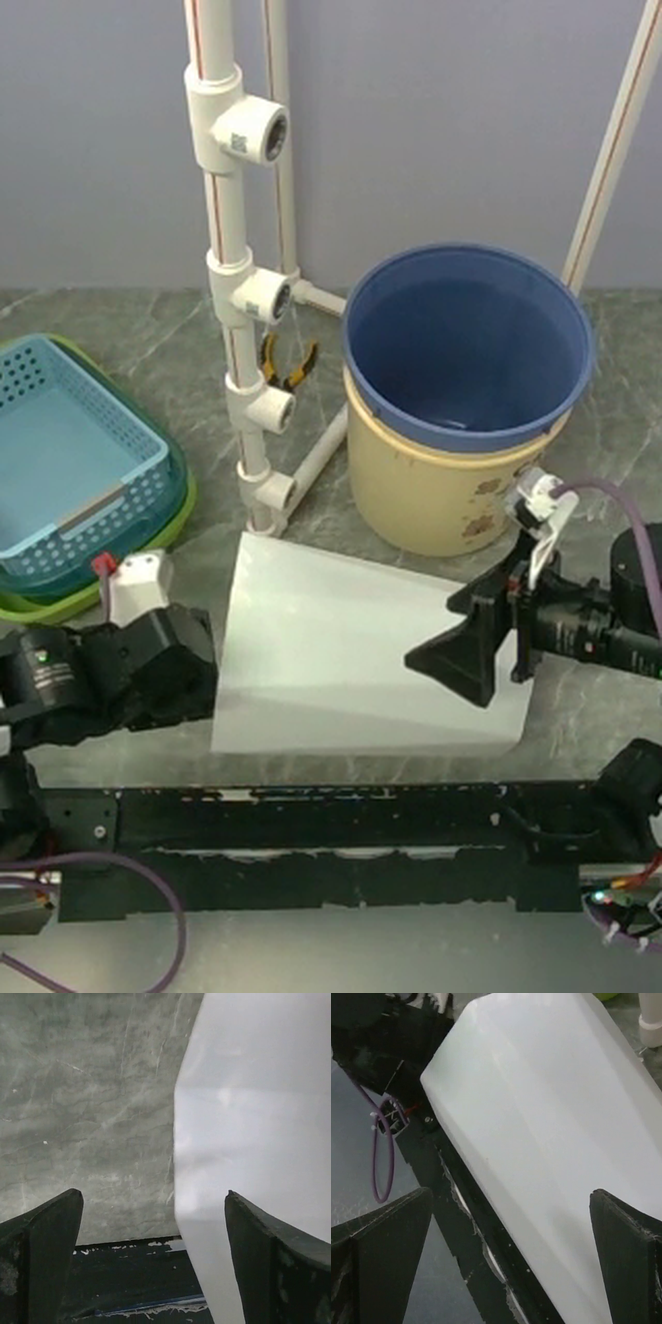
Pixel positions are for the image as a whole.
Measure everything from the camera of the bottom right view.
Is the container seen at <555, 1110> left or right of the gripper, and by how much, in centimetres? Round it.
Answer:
3 right
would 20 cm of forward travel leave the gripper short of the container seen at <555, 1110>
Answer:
no
